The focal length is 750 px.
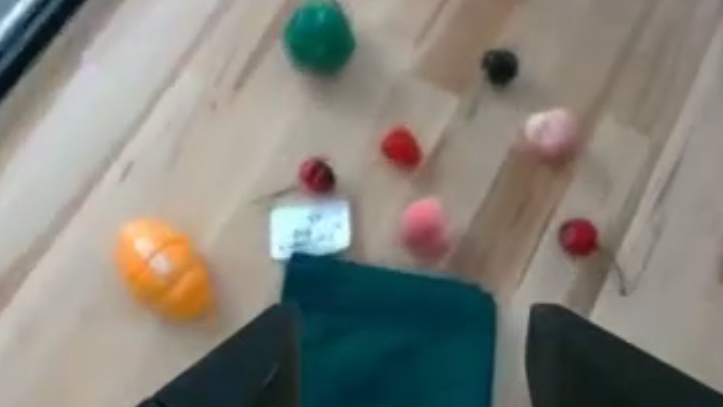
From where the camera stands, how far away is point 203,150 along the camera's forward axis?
1.614 feet

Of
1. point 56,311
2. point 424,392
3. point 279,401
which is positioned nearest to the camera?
point 279,401

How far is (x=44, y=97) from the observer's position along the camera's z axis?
20.10 inches

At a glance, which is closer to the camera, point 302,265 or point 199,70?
point 302,265

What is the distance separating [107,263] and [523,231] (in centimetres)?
26.0

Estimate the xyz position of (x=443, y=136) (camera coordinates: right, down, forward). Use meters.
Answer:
(0.054, -0.044, 0.493)

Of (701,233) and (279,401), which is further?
(701,233)

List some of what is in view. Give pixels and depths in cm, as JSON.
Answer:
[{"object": "dark green cloth", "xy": [390, 392], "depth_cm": 41.7}]

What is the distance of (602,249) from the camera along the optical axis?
1.509 ft

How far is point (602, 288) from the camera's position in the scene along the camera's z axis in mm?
450

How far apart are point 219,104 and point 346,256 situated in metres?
0.14

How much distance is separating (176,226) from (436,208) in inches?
6.45

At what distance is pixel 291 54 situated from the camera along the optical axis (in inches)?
19.45

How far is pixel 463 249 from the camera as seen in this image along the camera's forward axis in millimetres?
461

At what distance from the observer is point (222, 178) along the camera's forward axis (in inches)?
19.05

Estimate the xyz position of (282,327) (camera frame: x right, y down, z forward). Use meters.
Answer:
(-0.010, 0.016, 0.096)

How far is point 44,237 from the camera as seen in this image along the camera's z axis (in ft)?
1.54

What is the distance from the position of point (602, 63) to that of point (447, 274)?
0.623 ft
